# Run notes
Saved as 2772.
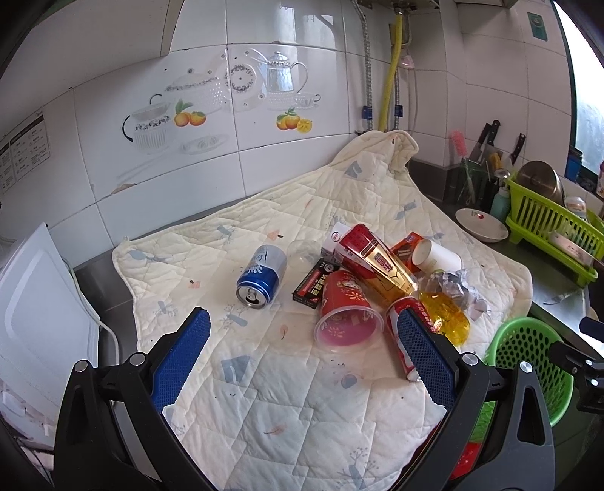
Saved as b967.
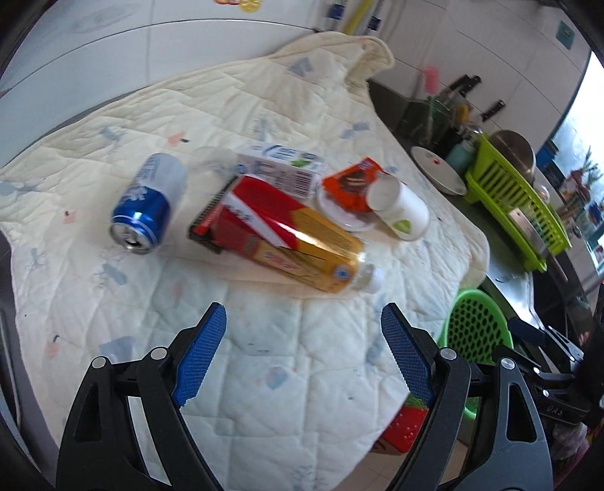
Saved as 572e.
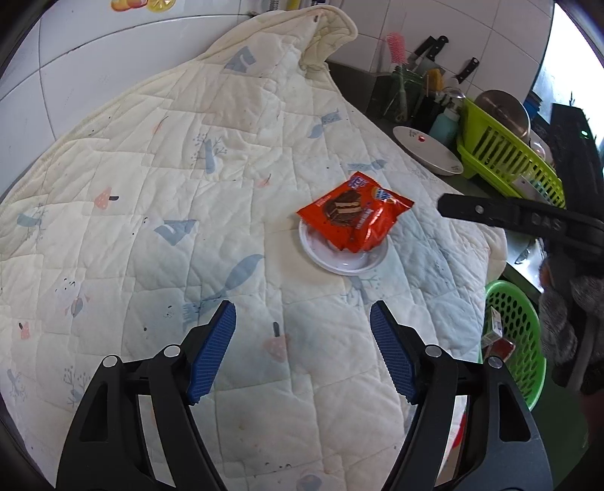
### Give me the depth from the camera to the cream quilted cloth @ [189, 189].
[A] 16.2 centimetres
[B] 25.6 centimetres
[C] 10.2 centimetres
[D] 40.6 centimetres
B

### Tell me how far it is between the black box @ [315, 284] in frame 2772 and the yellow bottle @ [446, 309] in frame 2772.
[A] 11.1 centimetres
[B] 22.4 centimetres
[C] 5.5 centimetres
B

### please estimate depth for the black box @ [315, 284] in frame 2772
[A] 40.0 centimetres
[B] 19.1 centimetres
A

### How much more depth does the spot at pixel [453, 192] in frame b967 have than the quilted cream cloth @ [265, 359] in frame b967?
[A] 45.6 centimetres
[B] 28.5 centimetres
B

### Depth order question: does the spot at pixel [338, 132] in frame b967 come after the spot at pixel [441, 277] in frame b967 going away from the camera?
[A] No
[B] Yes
B

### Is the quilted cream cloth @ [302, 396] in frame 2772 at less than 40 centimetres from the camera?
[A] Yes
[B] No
A

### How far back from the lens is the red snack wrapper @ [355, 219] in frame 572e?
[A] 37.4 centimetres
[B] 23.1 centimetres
B

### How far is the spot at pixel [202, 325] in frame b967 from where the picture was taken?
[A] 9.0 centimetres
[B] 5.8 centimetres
A

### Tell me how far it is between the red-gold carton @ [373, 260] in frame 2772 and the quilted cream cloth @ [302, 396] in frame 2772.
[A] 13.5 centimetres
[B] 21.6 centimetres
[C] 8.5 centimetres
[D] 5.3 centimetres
B

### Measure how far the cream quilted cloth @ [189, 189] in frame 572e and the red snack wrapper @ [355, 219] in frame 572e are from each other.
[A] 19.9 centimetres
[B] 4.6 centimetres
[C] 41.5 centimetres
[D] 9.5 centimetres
A

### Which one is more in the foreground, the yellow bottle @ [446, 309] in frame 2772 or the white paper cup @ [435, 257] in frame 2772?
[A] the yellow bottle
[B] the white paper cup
A

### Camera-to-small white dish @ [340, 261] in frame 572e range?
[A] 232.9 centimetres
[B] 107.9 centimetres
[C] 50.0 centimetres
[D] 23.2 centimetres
D

